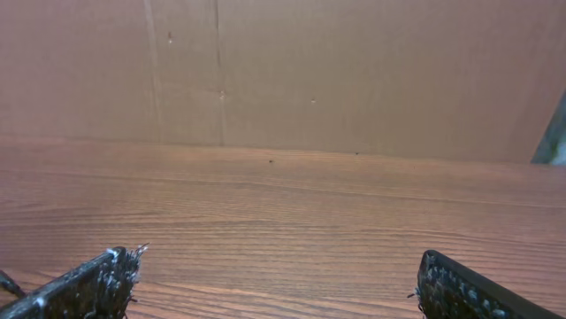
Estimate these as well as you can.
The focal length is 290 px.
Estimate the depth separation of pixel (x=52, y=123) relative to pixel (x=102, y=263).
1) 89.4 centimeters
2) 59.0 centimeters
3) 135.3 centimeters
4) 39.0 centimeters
2)
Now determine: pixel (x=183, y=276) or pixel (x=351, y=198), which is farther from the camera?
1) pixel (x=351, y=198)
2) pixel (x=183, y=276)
1)
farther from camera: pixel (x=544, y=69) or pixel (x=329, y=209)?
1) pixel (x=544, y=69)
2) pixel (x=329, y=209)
1)
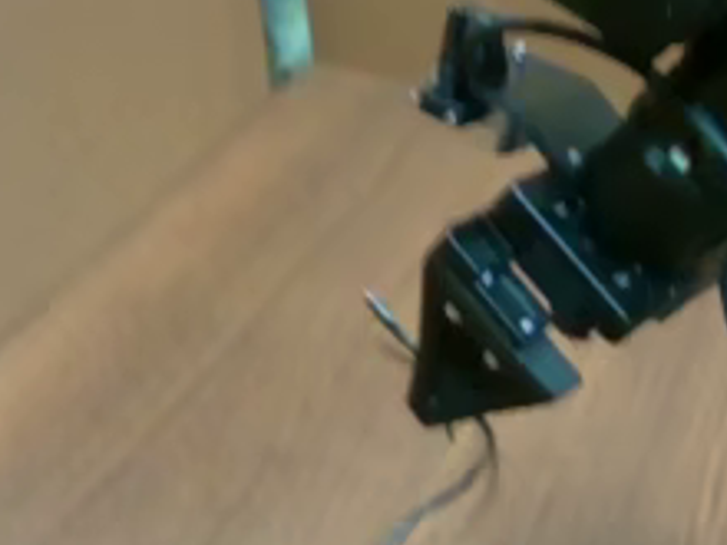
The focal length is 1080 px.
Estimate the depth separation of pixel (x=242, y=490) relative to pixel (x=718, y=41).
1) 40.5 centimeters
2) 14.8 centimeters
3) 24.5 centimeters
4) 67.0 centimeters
1)
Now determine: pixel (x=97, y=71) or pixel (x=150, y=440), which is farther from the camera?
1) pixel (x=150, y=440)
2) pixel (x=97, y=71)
2)
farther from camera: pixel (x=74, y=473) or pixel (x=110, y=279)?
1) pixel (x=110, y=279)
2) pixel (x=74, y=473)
1)
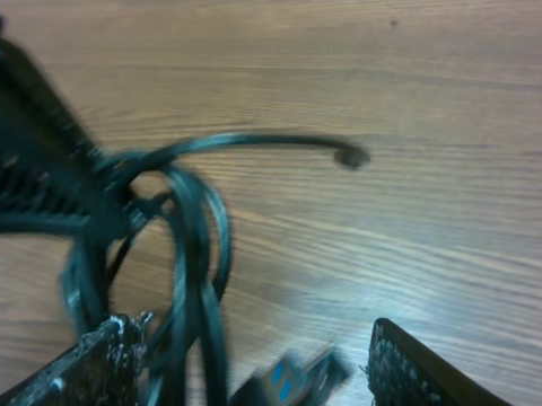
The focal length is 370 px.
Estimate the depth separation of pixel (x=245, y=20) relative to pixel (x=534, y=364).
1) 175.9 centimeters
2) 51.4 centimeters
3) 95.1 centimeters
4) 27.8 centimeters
4)
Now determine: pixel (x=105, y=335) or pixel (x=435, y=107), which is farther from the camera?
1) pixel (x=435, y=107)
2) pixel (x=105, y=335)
1)
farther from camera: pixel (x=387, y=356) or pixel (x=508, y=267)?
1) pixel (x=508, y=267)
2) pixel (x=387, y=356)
1)
